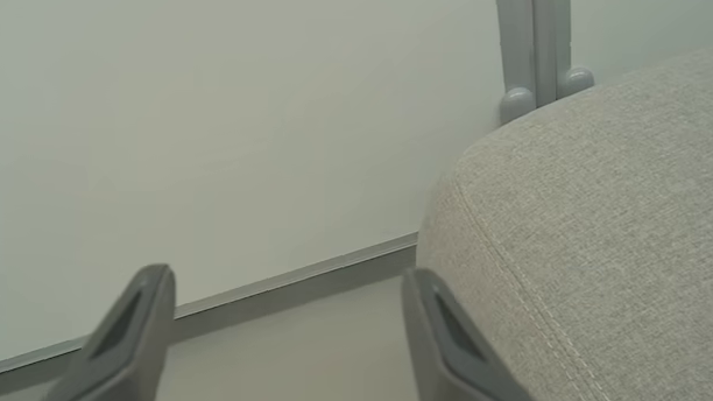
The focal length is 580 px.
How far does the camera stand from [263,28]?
619 millimetres

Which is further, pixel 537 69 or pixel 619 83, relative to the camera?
pixel 537 69

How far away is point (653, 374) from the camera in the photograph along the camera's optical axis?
0.25 metres

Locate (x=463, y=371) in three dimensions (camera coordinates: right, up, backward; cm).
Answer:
(1.5, -2.5, -8.5)

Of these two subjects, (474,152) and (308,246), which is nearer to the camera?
(474,152)

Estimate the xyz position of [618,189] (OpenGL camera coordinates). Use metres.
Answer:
(0.138, 0.005, -0.329)

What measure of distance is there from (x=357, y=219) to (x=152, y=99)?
0.991 feet

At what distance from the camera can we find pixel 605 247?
11.94 inches

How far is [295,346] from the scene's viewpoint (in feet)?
2.51

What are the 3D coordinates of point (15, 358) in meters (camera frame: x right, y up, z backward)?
(-0.497, -0.232, -0.758)

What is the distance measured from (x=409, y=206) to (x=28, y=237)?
49.5 cm

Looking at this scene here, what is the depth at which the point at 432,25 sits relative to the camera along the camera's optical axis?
25.91 inches

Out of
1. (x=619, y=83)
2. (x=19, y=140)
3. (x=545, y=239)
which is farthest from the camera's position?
(x=19, y=140)

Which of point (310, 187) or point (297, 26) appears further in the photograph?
point (310, 187)

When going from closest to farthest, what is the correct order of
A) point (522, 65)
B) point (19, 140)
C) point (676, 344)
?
point (676, 344) < point (19, 140) < point (522, 65)

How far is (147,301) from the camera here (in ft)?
0.30

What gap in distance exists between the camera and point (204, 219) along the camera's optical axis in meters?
0.71

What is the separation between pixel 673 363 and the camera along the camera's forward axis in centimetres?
24.5

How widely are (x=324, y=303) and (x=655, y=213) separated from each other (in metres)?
0.57

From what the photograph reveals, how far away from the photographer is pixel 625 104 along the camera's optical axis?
0.39 m

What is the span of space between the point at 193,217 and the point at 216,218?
2.8 centimetres

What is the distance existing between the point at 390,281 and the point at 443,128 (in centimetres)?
23.7

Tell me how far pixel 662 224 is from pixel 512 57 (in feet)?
1.44
